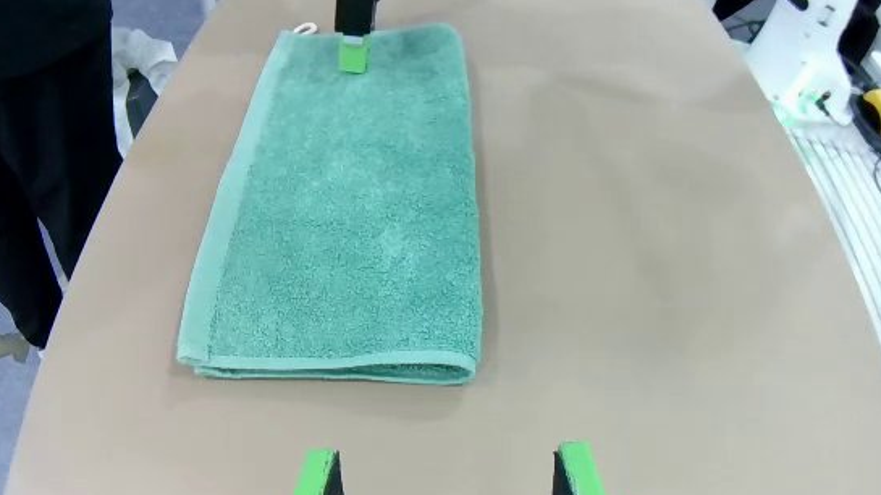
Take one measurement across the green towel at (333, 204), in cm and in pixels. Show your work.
Physical size ≈ 17.9 cm
Edges: (214, 204), (476, 204)
Size in the image = 476 - 214 = 262 px
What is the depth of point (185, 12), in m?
2.079
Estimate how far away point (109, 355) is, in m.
0.310
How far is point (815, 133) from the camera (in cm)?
75.4
